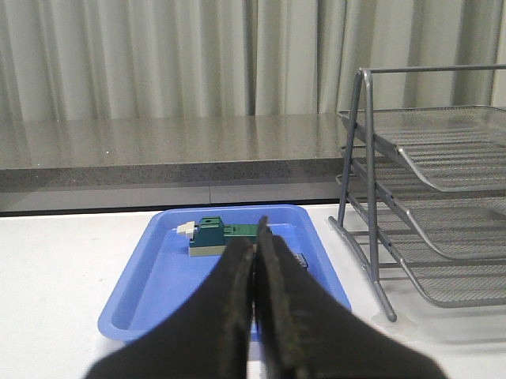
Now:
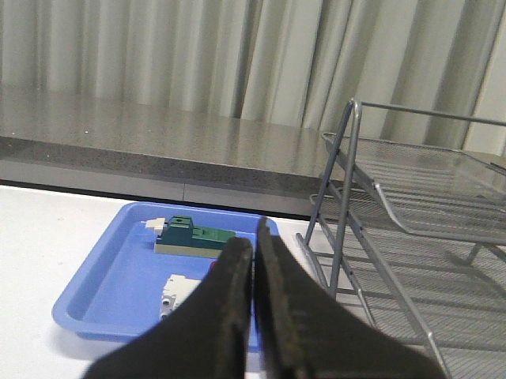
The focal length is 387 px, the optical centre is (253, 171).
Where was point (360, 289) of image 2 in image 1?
[404, 261]
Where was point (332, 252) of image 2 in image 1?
[367, 229]
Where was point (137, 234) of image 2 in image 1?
[171, 241]
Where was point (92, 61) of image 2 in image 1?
[103, 86]
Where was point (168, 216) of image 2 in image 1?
[197, 219]
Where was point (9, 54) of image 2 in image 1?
[25, 93]
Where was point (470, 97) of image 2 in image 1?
[488, 51]
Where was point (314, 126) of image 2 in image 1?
[330, 110]
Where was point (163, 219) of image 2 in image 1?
[192, 223]
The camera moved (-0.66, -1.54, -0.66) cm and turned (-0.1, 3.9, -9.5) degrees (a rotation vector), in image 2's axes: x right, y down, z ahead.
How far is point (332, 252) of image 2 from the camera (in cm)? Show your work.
Same point in image 1: (367, 229)
Lens distortion: small
With the camera's turn undone = (367, 229) rotated by (0.1, -3.9, 9.5) degrees = (328, 243)
Disparity in y = 243 − 252 = -9 px, too small to triangulate
Depth ≈ 64.5 cm
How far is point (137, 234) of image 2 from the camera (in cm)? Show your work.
Same point in image 1: (171, 241)
Lens distortion: small
With the camera's turn undone = (171, 241) rotated by (0.1, -3.9, 9.5) degrees = (133, 225)
Disparity in y = 225 − 234 = -9 px, too small to triangulate
Depth ≈ 61.2 cm
